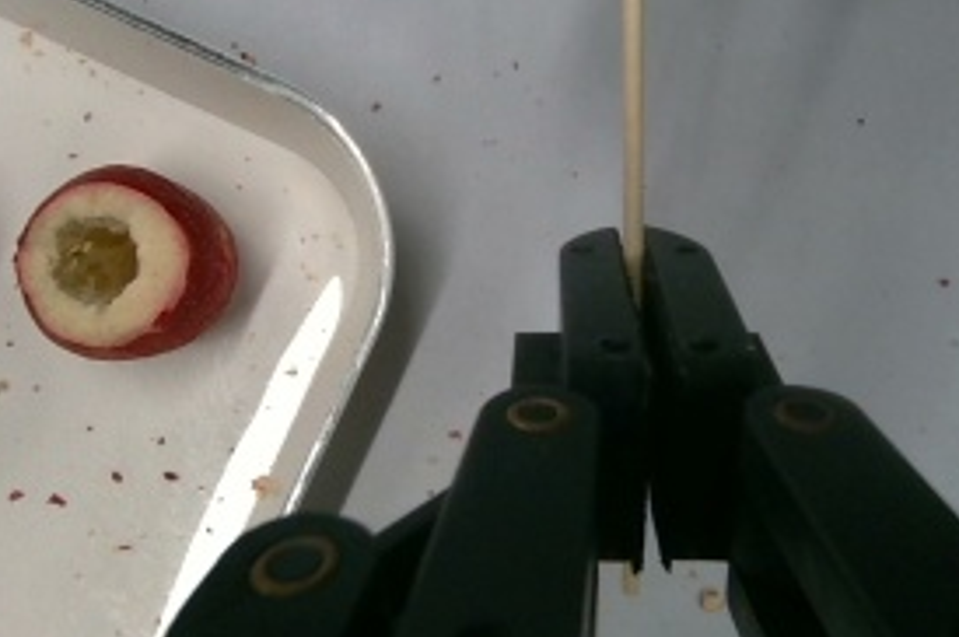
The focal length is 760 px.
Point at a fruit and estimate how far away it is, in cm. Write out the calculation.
Position in the image: (124, 260)
Opposite edges: (53, 195), (194, 336)
Size in pixels = sqrt((194 - 53)^2 + (336 - 195)^2) = 199 px
Actual size ≈ 2.9 cm
Distance from the camera = focal length * actual size / size in pixels = 760 * 2.9 / 199 = 11.1 cm
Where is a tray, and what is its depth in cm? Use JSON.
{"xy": [36, 481], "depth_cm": 13.1}
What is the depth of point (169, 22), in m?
0.139
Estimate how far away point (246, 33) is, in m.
0.139
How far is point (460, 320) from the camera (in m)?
0.137
